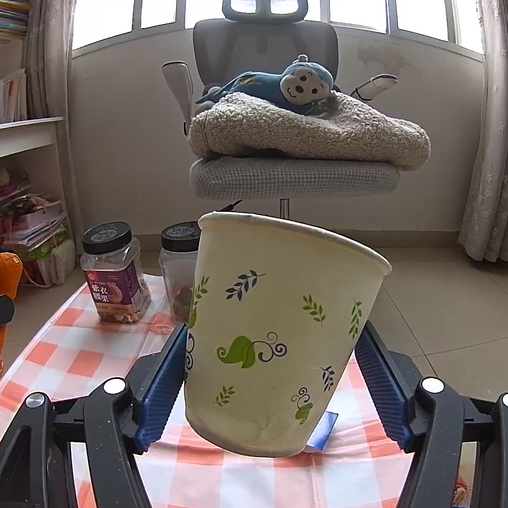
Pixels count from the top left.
> If the paper cup @ (279, 348) and the office chair @ (293, 176) swapped places, would the paper cup @ (279, 348) end up closer to the camera than it is now?
no
> If a gradient fades the image to black at its top edge, which of the office chair @ (293, 176) or the blue monkey toy @ (276, 85) would be dimmed more?
the blue monkey toy
> With equal real widths, which would appear wider in the image: the paper cup @ (279, 348) or the office chair @ (293, 176)?
the paper cup
